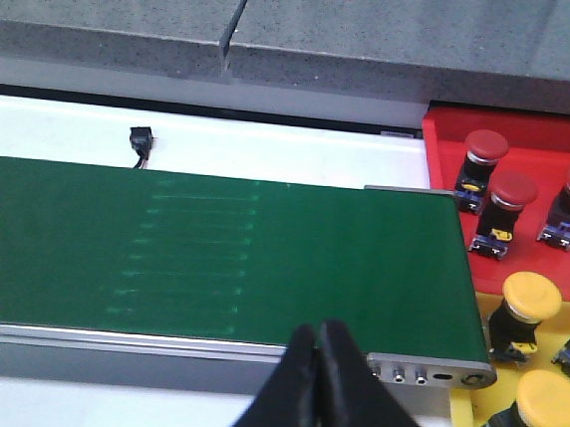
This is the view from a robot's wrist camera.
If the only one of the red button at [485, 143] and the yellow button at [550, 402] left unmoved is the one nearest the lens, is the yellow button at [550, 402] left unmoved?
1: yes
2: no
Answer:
1
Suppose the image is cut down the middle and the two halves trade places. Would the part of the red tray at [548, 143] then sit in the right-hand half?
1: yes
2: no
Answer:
2
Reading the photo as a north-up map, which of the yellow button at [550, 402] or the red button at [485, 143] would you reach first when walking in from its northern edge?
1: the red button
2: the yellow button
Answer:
1
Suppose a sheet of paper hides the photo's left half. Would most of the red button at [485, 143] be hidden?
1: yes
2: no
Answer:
2
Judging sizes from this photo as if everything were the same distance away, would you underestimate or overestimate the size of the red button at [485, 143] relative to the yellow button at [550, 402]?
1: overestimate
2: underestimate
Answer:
2
